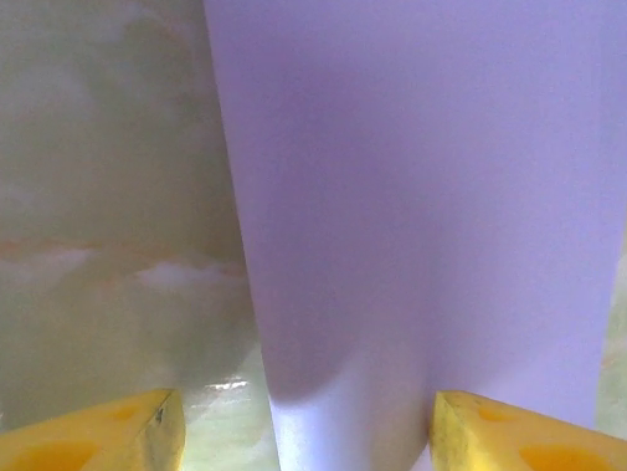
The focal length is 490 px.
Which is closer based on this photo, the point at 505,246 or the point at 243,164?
the point at 243,164

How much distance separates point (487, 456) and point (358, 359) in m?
0.035

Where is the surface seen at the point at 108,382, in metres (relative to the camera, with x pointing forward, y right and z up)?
(0.088, -0.037, -0.027)

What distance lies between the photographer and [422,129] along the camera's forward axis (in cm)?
9.2

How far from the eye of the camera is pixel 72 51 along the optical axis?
72 millimetres

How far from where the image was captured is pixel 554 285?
115 mm

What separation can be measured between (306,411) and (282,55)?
0.069m

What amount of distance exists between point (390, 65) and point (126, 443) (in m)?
0.074

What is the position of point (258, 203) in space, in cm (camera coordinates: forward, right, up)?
(8.7, -1.0, 0.6)

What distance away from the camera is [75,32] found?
71 millimetres

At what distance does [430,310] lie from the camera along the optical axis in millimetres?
103

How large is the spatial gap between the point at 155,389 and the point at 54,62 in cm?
5.7

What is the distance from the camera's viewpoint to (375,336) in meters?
0.100

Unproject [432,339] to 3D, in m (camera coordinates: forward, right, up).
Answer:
(0.106, 0.026, -0.022)

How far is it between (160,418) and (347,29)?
73 mm

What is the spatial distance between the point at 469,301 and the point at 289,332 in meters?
0.040

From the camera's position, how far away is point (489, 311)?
4.30 inches

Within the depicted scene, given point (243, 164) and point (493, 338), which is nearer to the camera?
point (243, 164)

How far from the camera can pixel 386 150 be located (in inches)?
3.57

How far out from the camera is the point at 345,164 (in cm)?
8.9
